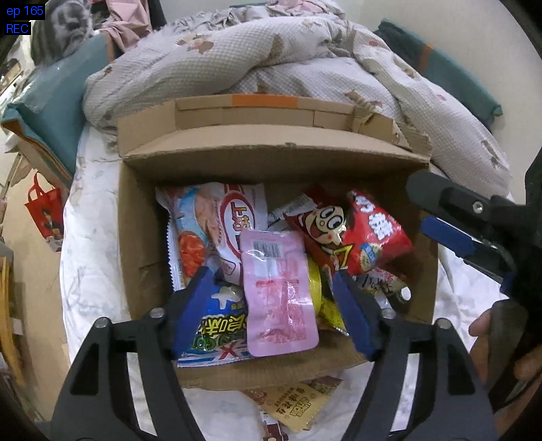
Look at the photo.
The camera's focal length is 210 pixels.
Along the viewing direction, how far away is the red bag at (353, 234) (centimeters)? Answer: 15.6 cm
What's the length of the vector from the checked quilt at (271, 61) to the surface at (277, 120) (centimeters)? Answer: 16.0 cm
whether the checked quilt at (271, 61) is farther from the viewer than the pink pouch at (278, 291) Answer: Yes
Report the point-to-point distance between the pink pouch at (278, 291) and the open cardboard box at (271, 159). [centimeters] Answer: 10.6 cm
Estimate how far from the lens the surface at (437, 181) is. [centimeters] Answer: 7.3 cm
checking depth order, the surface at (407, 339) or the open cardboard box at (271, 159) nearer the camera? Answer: The surface at (407, 339)
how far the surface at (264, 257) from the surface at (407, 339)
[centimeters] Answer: 13.3 cm
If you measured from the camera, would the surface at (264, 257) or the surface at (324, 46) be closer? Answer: The surface at (264, 257)
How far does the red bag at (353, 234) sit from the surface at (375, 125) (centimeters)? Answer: 19.0 cm
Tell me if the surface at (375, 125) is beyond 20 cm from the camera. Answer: Yes
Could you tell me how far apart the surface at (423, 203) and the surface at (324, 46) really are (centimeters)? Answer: 53.2 cm
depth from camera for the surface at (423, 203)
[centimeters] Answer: 7.7 cm
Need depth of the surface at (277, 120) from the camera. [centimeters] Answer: 28.8 cm
